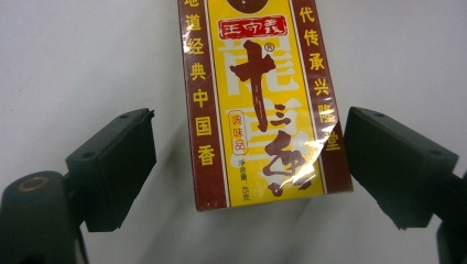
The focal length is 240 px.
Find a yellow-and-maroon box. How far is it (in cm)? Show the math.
Location: (268, 151)
Edge pixels: (188, 105), (332, 90)
Span in pixels = sqrt((332 - 188)^2 + (105 - 90)^2) = 145 px
True span ≈ 5.7 cm
Distance = focal length * true span / span in pixels = 240 * 5.7 / 145 = 9.4 cm
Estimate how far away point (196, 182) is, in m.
0.085
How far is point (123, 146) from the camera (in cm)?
7.4
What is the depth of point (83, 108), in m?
0.111
